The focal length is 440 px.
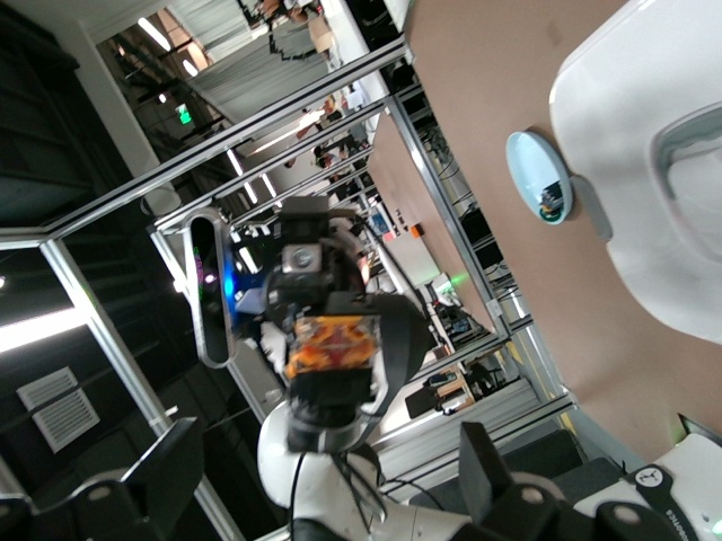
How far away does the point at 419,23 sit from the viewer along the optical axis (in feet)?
3.315

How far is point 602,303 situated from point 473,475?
31.19 inches

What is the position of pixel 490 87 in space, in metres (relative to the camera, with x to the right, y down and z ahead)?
(0.238, -0.350, 0.820)

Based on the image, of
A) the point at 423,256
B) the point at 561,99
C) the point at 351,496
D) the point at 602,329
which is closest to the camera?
the point at 561,99

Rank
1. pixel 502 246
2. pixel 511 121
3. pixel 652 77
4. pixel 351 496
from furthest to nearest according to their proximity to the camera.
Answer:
pixel 502 246, pixel 511 121, pixel 351 496, pixel 652 77

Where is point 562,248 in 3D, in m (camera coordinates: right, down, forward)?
(0.390, -0.047, 0.854)

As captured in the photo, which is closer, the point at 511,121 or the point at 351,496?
the point at 351,496

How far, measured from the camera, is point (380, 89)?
1.778m

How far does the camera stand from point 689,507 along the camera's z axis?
614mm

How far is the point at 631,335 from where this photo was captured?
0.759 meters

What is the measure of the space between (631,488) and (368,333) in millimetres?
695

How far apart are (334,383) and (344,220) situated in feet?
0.553

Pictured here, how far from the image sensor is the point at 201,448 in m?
0.153

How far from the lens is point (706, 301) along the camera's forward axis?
0.292 meters

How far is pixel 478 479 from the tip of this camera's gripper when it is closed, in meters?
0.060

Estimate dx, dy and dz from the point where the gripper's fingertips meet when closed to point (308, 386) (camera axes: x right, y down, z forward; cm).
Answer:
(-1.5, -0.7, 4.0)

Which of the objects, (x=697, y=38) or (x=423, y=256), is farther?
(x=423, y=256)

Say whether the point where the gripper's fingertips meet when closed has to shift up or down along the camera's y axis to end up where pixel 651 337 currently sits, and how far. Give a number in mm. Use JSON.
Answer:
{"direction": "down", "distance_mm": 46}

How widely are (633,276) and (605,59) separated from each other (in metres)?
0.179

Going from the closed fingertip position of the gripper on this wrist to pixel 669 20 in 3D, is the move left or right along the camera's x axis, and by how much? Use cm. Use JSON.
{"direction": "right", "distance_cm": 16.0}

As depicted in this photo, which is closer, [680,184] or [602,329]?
[680,184]

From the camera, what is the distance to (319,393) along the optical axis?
20.3 centimetres

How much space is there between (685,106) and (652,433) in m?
0.872

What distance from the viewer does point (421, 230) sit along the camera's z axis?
2.553 m

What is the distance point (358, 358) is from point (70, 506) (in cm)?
12.3

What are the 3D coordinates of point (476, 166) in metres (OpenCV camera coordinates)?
(0.286, -0.270, 1.108)

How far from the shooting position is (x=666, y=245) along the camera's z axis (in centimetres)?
30.1
